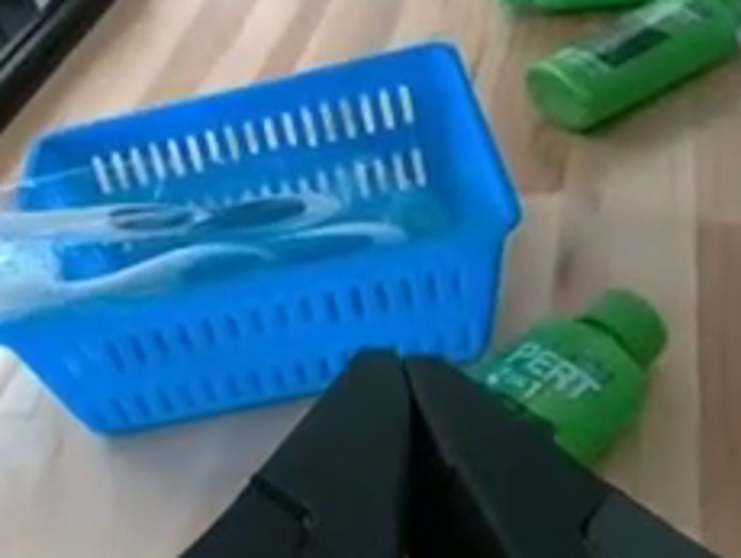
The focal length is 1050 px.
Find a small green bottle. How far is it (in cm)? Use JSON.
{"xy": [565, 372], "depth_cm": 27.5}
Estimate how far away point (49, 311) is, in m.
0.291
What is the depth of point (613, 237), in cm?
35.0
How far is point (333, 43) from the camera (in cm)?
51.4
